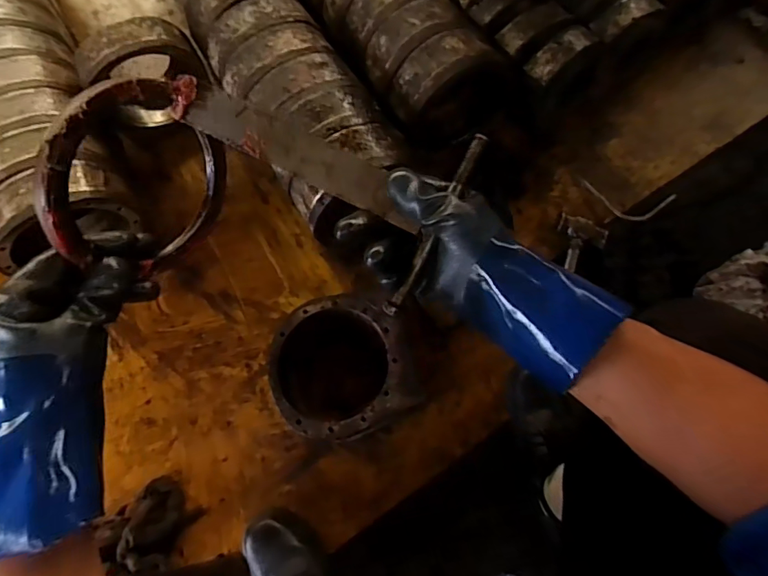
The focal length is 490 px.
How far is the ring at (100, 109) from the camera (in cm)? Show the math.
Opposite edges: (147, 77), (147, 273)
Real span ≈ 15.3 cm
Apparent span = 273 - 77 = 196 px
Distance = focal length · real span / apparent span = 490 · 15.3 / 196 = 38.2 cm
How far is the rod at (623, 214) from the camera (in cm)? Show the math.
Opposite edges: (580, 182), (676, 198)
Real span ≈ 20.5 cm
Apparent span = √((676 - 580)² + (198 - 182)²) = 97 px
Distance = focal length · real span / apparent span = 490 · 20.5 / 97 = 103.6 cm
